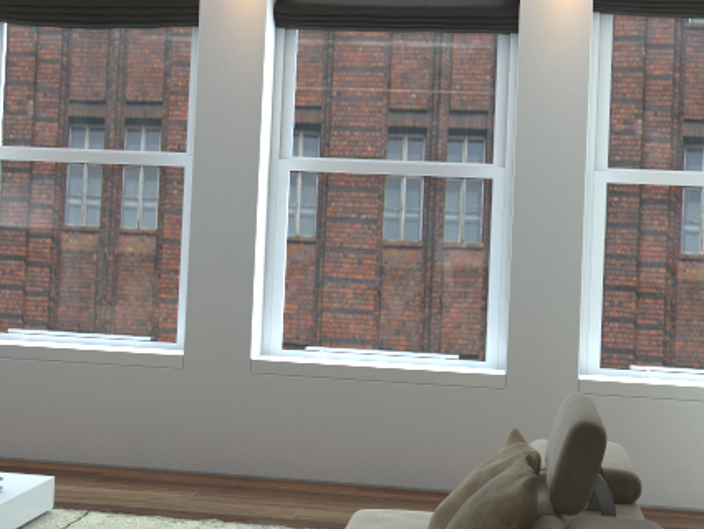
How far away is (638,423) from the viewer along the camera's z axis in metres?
8.21

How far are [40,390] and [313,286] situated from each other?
1.72m

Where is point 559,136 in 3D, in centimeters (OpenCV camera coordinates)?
(115, -71, 823)

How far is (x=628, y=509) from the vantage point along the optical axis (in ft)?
15.6

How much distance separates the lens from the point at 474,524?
3.96 m

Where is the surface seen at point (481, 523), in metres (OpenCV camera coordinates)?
(0.34, 0.68, 3.94)

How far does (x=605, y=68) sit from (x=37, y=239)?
356 cm

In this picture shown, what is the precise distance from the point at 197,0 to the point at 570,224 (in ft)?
8.39

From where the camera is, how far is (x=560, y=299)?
27.1ft

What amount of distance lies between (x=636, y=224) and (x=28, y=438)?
3.74 meters

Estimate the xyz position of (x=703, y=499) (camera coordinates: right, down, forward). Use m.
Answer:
(1.90, 1.27, 8.18)

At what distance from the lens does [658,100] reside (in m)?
8.53

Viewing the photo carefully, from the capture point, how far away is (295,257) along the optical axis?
875 centimetres

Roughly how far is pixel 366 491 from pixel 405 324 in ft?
3.40

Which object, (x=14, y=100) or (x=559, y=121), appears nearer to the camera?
(x=559, y=121)

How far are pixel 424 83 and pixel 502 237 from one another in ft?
3.34

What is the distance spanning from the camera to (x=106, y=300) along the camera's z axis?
350 inches

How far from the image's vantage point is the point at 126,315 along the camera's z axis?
8874 millimetres

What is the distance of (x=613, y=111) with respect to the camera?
856 centimetres
